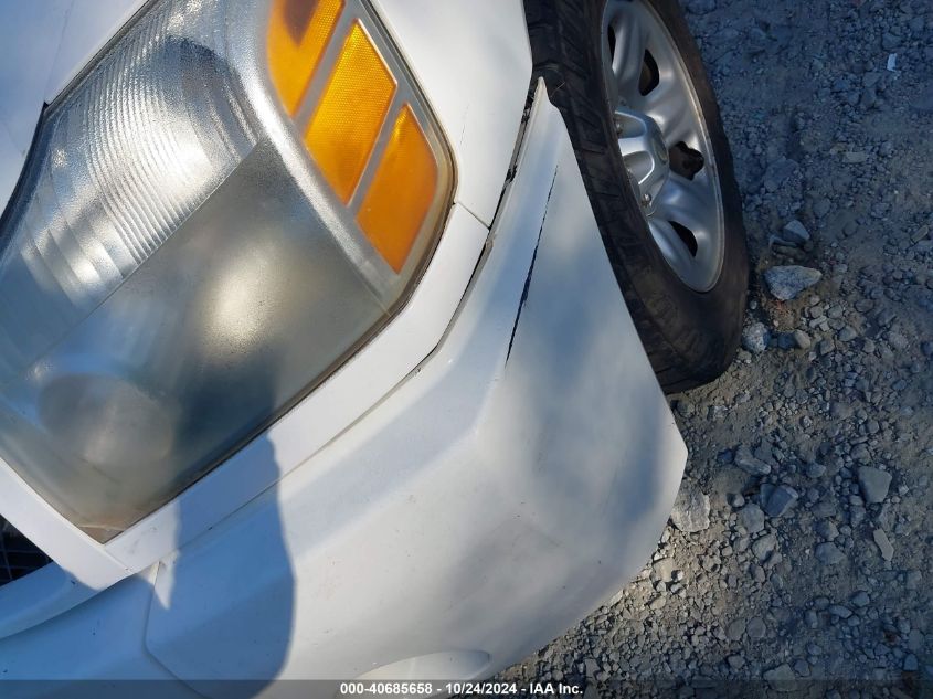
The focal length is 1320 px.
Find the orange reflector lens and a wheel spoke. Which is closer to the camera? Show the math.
Orange reflector lens: at (351, 113), depth ≈ 101.4 cm
Wheel spoke: at (628, 54), depth ≈ 146.7 cm
Compare the depths: 101.4 < 146.7
Closer: orange reflector lens
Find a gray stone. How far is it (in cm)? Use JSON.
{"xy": [791, 281], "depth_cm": 153.9}
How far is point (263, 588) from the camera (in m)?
1.064
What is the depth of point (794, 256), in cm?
157.7
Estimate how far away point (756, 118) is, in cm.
168.8
